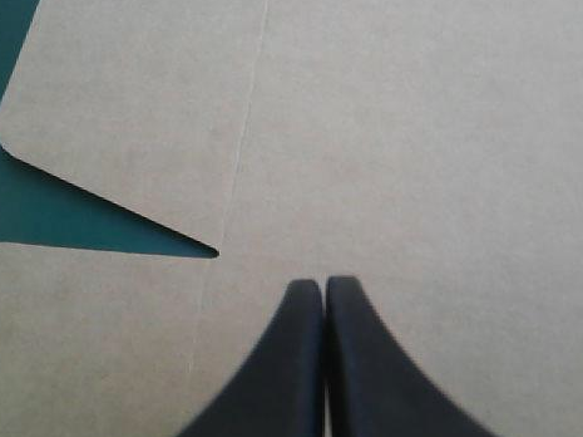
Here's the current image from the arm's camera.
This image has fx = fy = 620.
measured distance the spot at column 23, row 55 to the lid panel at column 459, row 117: 18.1cm
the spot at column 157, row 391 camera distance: 21.8cm
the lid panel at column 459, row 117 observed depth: 24.8cm
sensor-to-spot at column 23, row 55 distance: 25.7cm
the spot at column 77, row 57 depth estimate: 25.8cm
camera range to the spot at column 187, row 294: 22.8cm
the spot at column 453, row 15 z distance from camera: 26.3cm
